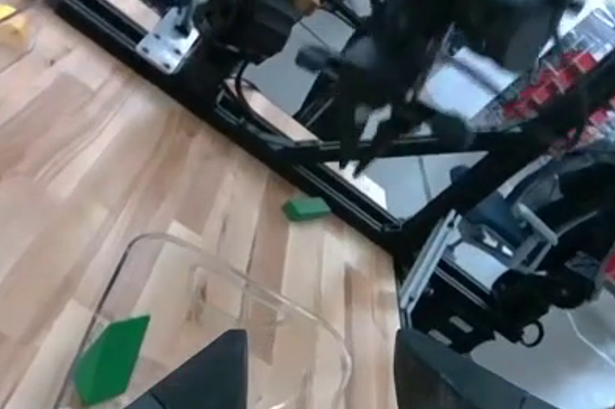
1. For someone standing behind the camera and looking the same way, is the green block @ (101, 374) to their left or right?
Left.
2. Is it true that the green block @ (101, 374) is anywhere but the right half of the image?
Yes.
